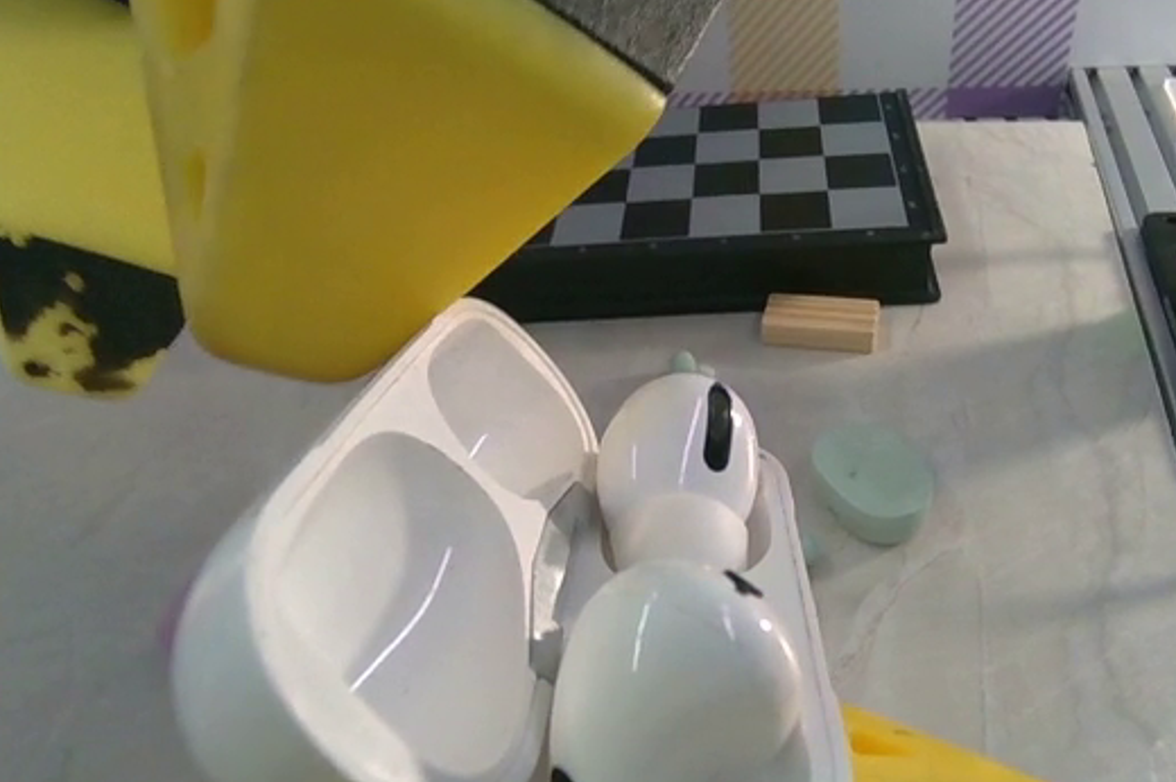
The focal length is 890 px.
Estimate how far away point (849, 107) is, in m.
0.58
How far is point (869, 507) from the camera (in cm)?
37.1
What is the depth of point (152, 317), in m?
0.12
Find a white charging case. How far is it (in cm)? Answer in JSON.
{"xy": [333, 735], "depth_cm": 4.2}
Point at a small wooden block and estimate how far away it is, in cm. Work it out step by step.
Pixel: (806, 322)
Opposite edges: (763, 319), (878, 326)
Size in pixels = √((878 - 763)² + (326 - 319)²) = 115 px
Actual size ≈ 6.1 cm
Distance from the camera = focal length · actual size / size in pixels = 890 · 6.1 / 115 = 47.2 cm
